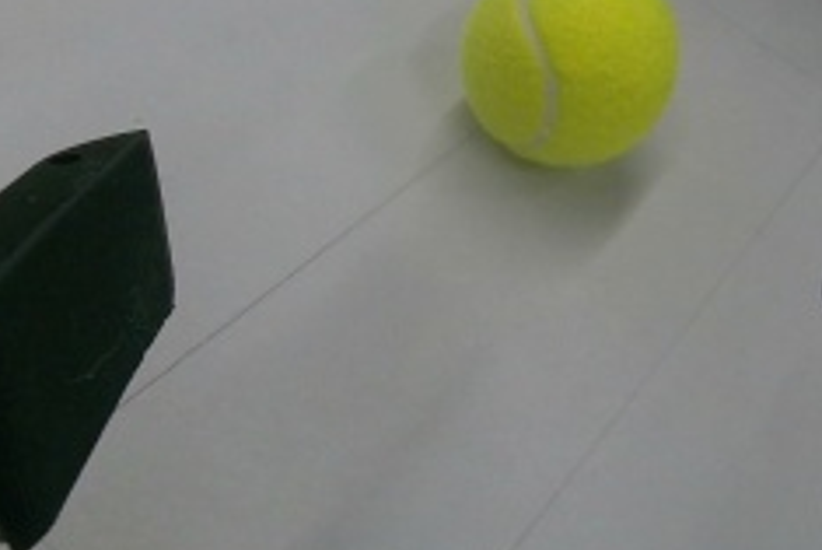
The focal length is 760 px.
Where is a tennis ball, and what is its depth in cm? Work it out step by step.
Location: (571, 22)
Endpoints: (463, 57), (676, 57)
Size in the image = 676 - 463 = 213 px
Actual size: about 6.1 cm
Distance = focal length * actual size / size in the image = 760 * 6.1 / 213 = 21.8 cm
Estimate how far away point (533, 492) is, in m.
0.191
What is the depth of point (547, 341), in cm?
21.6
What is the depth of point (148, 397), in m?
0.183
